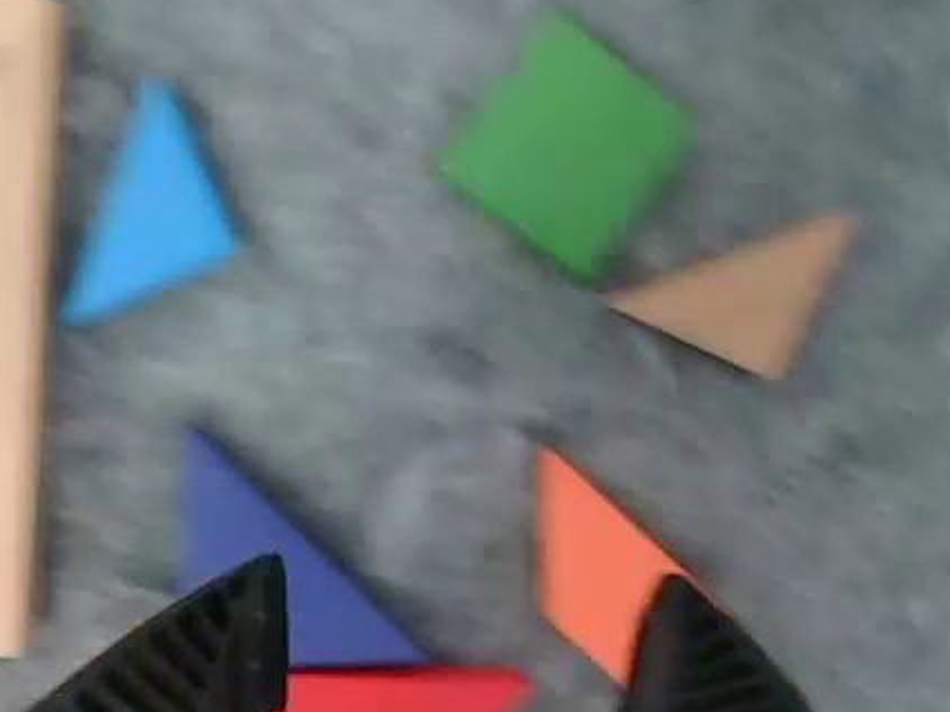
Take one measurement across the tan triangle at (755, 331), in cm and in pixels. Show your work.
True size: about 2.7 cm
Endpoints: (727, 254), (773, 377)
Size in pixels = sqrt((773 - 727)^2 + (377 - 254)^2) = 131 px
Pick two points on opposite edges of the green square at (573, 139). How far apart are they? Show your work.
True size: about 3.7 cm
Endpoints: (510, 227), (626, 66)
Size in pixels = sqrt((626 - 510)^2 + (227 - 66)^2) = 198 px
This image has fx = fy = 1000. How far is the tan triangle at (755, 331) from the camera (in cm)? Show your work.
Depth = focal length * true size / size in pixels = 1000 * 2.7 / 131 = 20.6 cm
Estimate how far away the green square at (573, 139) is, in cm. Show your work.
Depth = focal length * true size / size in pixels = 1000 * 3.7 / 198 = 18.7 cm
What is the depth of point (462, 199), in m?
0.200
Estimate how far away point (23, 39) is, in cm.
18.2
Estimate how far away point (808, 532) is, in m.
0.212
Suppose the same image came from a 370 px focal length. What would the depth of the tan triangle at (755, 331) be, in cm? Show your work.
Depth = focal length * true size / size in pixels = 370 * 2.7 / 131 = 7.6 cm
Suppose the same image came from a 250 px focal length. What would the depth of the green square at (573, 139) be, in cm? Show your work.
Depth = focal length * true size / size in pixels = 250 * 3.7 / 198 = 4.7 cm
